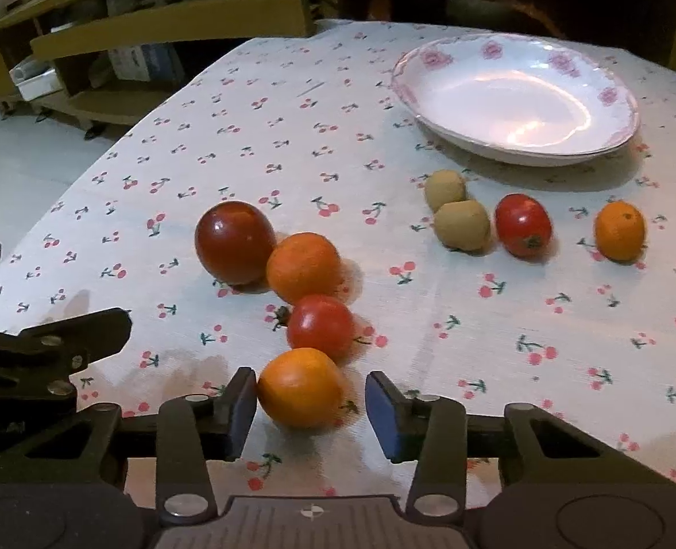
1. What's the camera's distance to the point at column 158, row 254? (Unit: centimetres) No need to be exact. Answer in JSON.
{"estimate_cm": 24}
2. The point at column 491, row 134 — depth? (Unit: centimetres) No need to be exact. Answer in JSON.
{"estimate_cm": 27}
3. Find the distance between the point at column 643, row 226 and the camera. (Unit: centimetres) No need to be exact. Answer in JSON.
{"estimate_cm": 18}
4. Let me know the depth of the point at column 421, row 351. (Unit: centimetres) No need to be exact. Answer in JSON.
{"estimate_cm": 19}
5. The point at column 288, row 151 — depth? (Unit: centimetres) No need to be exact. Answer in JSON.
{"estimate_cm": 29}
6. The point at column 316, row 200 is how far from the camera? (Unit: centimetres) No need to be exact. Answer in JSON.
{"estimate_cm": 26}
